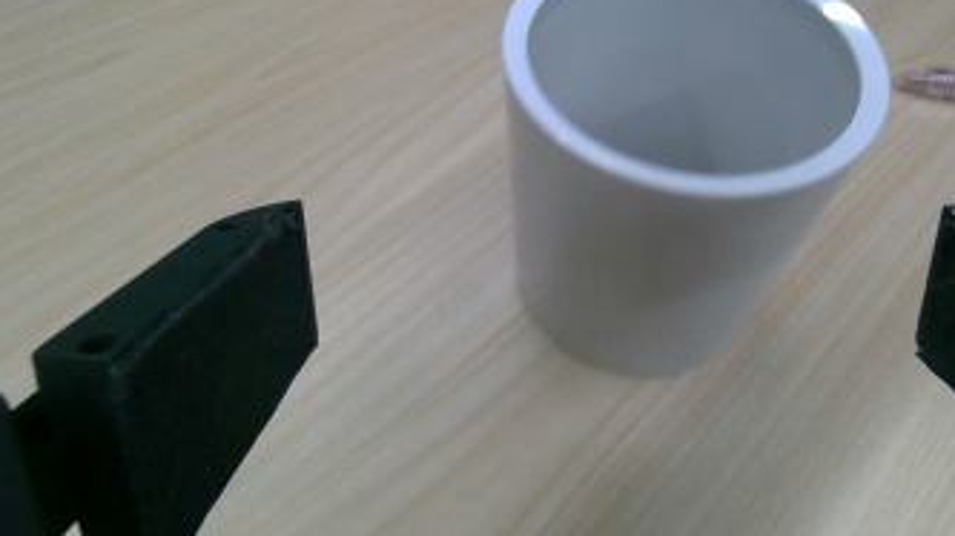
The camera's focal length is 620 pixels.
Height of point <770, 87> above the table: 66 mm.
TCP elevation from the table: 91 mm.
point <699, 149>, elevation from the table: 32 mm.
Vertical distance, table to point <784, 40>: 81 mm.
